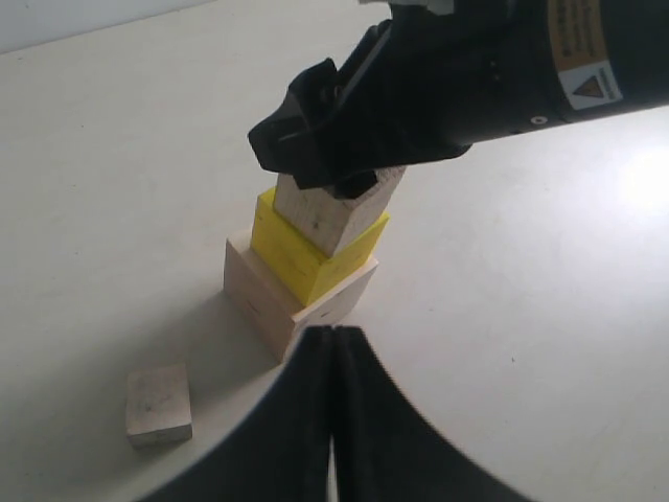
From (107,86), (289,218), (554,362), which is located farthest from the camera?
(107,86)

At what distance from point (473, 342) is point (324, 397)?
15.13 inches

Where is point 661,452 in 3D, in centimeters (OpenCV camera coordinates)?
(26.7, 18.2, 42.0)

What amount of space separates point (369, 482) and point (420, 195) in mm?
476

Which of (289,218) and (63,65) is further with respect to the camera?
(63,65)

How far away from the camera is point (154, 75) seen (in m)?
0.547

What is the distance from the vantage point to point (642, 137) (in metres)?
0.645

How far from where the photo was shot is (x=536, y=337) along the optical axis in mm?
458

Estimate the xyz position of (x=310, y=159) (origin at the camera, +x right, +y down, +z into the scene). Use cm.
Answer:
(-0.9, -3.0, 22.6)

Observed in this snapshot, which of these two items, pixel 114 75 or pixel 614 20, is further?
pixel 114 75

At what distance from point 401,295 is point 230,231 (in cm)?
16.3

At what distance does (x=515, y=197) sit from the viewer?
549mm

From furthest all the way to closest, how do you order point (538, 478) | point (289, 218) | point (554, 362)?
point (554, 362) > point (538, 478) > point (289, 218)

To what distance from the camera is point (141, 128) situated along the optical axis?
506 millimetres

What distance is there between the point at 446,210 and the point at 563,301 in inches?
5.41

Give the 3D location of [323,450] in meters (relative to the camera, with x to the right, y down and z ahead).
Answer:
(-0.001, 0.031, 0.071)

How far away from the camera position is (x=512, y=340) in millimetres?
452

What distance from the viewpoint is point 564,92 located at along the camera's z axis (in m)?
0.160

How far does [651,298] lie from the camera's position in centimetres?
50.7

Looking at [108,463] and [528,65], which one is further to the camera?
[108,463]

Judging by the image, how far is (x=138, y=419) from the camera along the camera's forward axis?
0.325 metres

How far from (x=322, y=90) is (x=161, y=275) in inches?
10.25

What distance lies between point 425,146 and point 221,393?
0.868 feet
